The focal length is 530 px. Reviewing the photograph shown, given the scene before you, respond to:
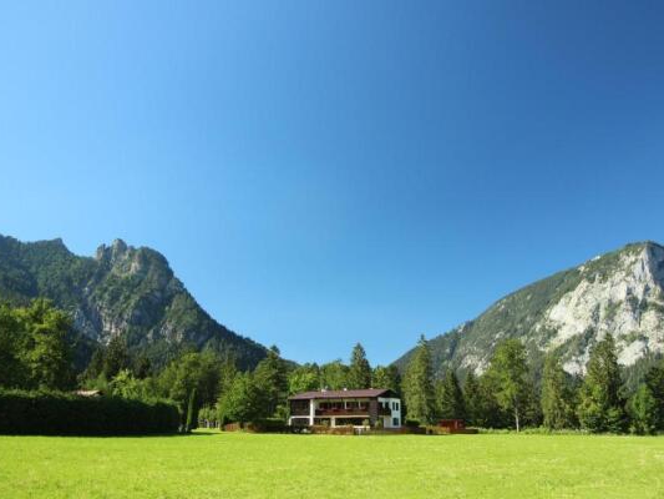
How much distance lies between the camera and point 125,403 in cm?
5569

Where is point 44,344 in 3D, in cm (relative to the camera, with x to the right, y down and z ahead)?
(-3641, 1205, 6779)

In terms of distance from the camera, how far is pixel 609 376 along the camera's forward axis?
7726 centimetres

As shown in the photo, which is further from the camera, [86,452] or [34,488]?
[86,452]

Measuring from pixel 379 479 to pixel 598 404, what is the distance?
229 feet

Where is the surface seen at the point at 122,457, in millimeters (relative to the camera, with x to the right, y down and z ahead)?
(-10689, 10604, 27264)

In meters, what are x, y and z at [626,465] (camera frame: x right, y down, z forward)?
(13.65, 10.02, 24.07)

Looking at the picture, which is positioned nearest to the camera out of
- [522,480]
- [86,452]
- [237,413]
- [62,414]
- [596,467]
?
[522,480]

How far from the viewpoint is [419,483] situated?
1841 centimetres

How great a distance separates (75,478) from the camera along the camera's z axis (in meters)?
18.5

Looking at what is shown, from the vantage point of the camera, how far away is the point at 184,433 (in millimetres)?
63456

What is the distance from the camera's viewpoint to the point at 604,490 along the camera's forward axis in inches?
661

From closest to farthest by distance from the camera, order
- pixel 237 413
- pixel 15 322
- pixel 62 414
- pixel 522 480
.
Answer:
pixel 522 480 → pixel 62 414 → pixel 15 322 → pixel 237 413

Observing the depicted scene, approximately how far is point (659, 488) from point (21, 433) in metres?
46.5

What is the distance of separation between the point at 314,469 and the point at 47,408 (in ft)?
114

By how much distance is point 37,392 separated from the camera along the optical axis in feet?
156

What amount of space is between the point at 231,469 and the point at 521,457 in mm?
16237

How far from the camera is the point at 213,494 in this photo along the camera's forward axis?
51.8 ft

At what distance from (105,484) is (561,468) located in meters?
18.5

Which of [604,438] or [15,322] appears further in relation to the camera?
[15,322]

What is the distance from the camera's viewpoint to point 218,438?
52053 millimetres

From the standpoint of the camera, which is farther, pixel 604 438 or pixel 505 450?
pixel 604 438

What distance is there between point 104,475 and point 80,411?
34756mm
